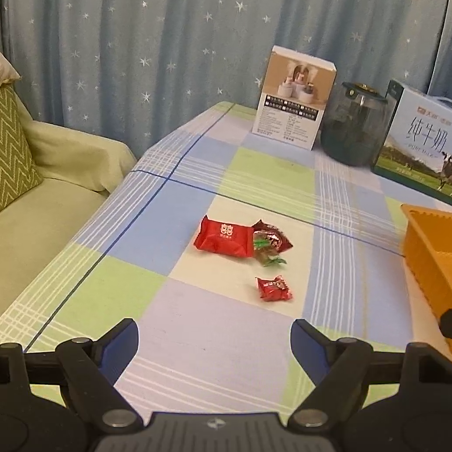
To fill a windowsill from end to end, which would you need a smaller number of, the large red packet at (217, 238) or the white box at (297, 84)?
the white box

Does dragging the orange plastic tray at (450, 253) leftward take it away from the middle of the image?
no

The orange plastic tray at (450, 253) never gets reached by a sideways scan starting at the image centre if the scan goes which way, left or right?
left

